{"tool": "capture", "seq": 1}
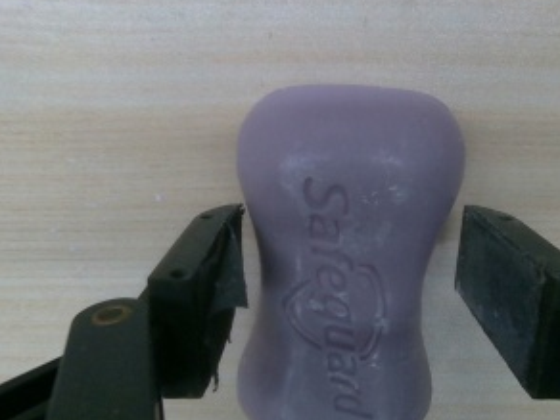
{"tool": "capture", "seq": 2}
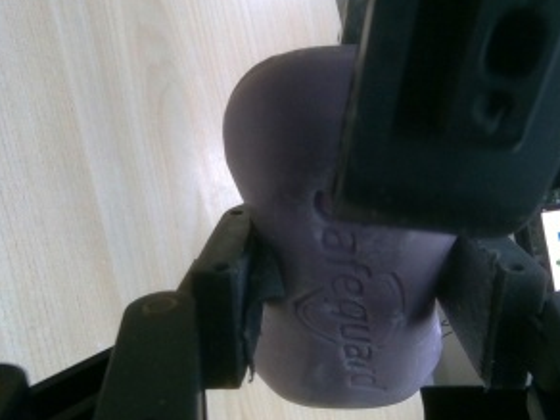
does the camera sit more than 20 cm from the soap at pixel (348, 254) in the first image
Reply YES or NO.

NO.

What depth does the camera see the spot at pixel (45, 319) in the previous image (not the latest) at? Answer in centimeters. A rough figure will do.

The camera is separated from the spot at pixel (45, 319) in the previous image (not the latest) by 13 cm.

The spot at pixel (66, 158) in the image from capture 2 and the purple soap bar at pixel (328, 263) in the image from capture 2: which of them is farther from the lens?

Ranking the spot at pixel (66, 158) in the image from capture 2 and the purple soap bar at pixel (328, 263) in the image from capture 2 by depth, the farther comes out as the spot at pixel (66, 158) in the image from capture 2.

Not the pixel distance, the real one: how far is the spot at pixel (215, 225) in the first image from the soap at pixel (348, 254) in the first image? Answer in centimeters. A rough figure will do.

The Euclidean distance from the spot at pixel (215, 225) in the first image to the soap at pixel (348, 254) in the first image measures 3 cm.

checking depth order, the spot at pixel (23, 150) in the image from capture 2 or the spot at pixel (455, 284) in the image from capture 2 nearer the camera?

Comparing how far the spot at pixel (23, 150) in the image from capture 2 and the spot at pixel (455, 284) in the image from capture 2 are from the camera, the nearer is the spot at pixel (455, 284) in the image from capture 2.

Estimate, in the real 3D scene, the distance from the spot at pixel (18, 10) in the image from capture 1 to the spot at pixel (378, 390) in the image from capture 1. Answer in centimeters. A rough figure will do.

The segment joining the spot at pixel (18, 10) in the image from capture 1 and the spot at pixel (378, 390) in the image from capture 1 has a length of 12 cm.

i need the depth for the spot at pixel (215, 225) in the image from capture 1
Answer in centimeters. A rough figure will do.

The distance from the camera to the spot at pixel (215, 225) in the image from capture 1 comes out to 9 cm.

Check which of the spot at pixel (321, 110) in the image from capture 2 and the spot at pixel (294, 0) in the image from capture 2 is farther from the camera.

Of the spot at pixel (321, 110) in the image from capture 2 and the spot at pixel (294, 0) in the image from capture 2, the one with the larger depth is the spot at pixel (294, 0) in the image from capture 2.

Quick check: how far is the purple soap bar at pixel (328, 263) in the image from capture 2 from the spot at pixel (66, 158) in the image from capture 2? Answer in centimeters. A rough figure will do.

The distance of the purple soap bar at pixel (328, 263) in the image from capture 2 from the spot at pixel (66, 158) in the image from capture 2 is about 15 cm.

